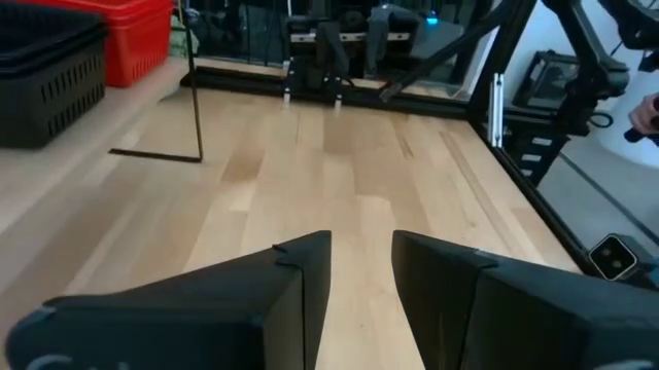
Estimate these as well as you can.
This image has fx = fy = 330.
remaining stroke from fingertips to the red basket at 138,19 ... 0.21 meters
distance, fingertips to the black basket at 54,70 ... 0.22 meters
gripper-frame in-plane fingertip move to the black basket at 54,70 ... Left: 0.18 meters, then up: 0.05 meters
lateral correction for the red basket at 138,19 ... Left
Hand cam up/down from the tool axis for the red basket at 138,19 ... Up
